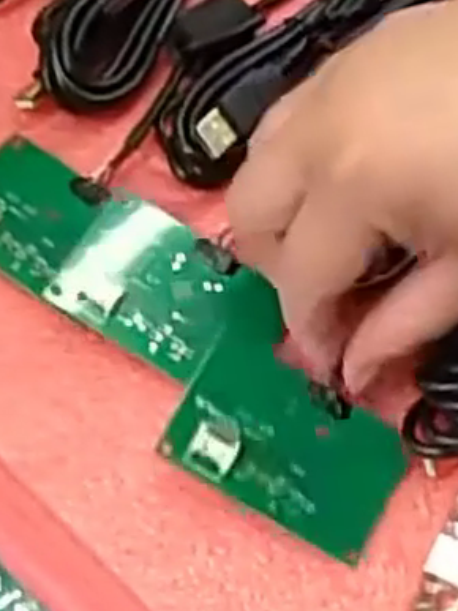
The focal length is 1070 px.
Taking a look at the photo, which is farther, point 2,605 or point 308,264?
point 2,605

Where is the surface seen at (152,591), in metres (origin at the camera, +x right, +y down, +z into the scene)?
(-0.023, 0.085, 0.314)

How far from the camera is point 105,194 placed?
1.225ft

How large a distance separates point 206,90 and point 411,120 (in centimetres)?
12.4

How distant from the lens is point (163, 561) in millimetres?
318

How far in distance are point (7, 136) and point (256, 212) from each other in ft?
0.432

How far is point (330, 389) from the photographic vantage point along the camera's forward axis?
0.327m

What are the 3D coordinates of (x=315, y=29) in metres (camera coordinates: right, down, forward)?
(0.031, -0.098, 0.395)

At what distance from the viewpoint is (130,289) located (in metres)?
0.346

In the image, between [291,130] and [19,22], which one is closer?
[291,130]

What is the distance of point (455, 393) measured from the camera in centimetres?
31.5

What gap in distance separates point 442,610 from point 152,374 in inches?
4.64

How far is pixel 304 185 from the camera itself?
0.286 meters

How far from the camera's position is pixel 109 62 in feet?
1.342

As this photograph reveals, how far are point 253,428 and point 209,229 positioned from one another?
86 millimetres

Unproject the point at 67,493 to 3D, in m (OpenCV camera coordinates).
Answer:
(-0.050, 0.058, 0.326)

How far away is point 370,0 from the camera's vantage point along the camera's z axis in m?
0.404

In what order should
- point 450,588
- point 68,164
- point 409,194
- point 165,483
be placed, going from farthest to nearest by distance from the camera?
point 68,164
point 165,483
point 450,588
point 409,194

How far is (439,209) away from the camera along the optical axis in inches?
10.61

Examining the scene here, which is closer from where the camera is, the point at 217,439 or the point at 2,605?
the point at 217,439

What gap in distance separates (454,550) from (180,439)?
8.7 centimetres

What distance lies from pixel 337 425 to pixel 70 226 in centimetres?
11.5

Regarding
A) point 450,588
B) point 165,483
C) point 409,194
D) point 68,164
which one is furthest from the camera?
point 68,164
